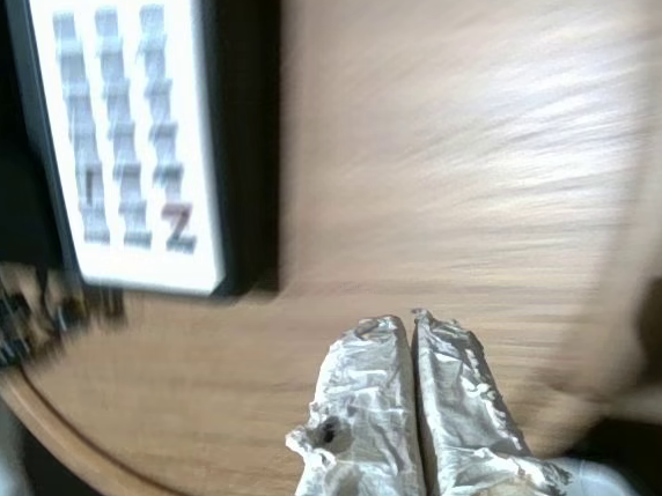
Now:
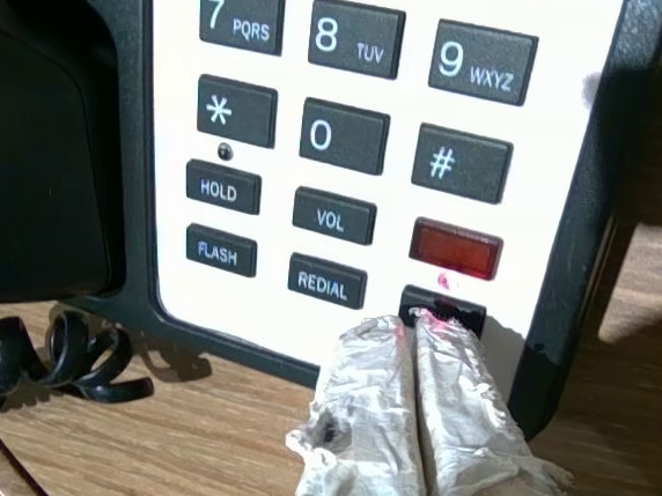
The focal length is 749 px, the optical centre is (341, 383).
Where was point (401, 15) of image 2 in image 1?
[125, 125]
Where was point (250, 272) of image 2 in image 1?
[108, 242]
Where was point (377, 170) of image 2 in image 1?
[134, 184]
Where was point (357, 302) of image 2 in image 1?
[143, 242]
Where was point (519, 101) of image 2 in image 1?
[166, 147]
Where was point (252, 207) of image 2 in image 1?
[99, 210]
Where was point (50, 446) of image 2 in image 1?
[61, 383]
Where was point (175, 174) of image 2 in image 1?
[72, 204]
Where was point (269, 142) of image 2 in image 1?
[98, 182]
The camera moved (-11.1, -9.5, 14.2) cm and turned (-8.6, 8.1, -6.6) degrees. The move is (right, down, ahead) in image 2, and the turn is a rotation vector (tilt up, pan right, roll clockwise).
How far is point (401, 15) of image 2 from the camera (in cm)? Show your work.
In image 1: (125, 125)
Lens distortion: small
With the camera's turn undone = (125, 125) rotated by (8.6, -8.1, 6.6) degrees = (27, -60)
Shift in x = 27 − 401 = -374 px
Pixels from centre = 27 − 341 = -314 px
Depth = (focal length × move right − pixels from centre × move ahead) ÷ shift = (749 × (-11.1) − (-314) × 14.2) ÷ (-374) = (-8313.9 − (-4458.8)) ÷ (-374) = -3855.1 ÷ (-374) = 10.3 cm
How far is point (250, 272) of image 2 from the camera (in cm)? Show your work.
In image 1: (108, 242)
Lens distortion: small
With the camera's turn undone = (108, 242) rotated by (8.6, -8.1, 6.6) degrees = (-1, 74)
Shift in x = -1 − 250 = -251 px
Pixels from centre = -1 − 341 = -342 px
Depth = (focal length × move right − pixels from centre × move ahead) ÷ shift = (749 × (-11.1) − (-342) × 14.2) ÷ (-251) = (-8313.9 − (-4856.4)) ÷ (-251) = -3457.5 ÷ (-251) = 13.8 cm
